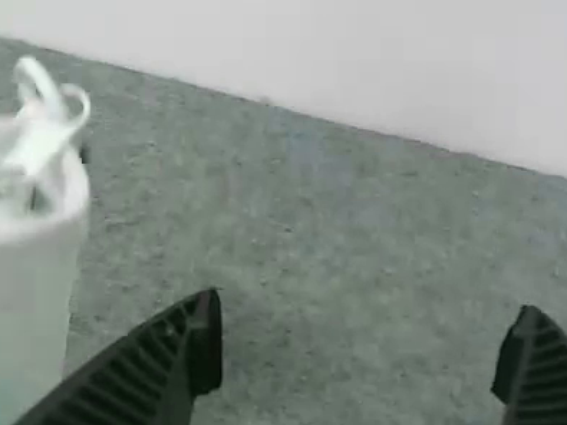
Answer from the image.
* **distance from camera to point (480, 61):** 0.44 m
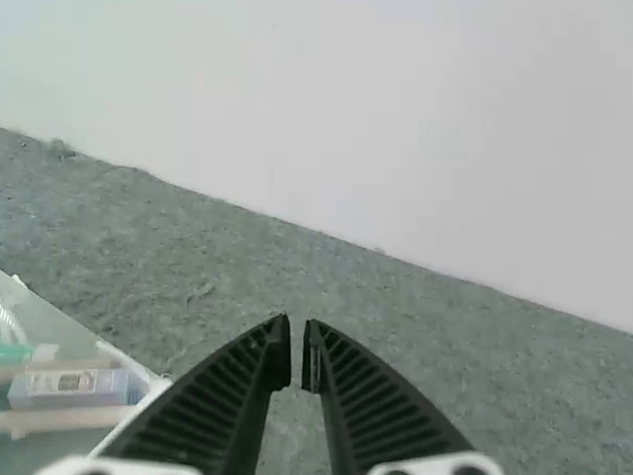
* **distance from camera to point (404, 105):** 0.43 m
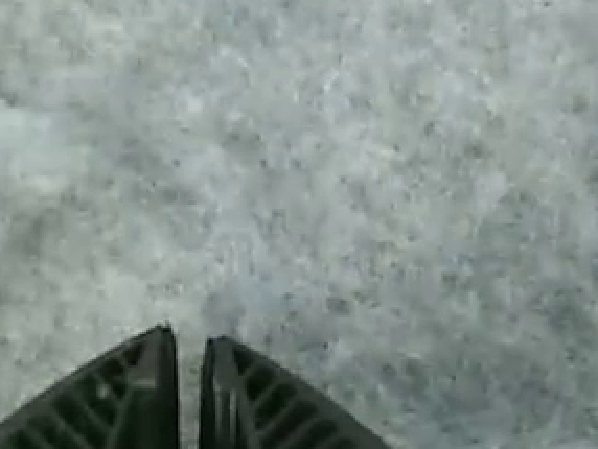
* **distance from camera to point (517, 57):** 0.15 m
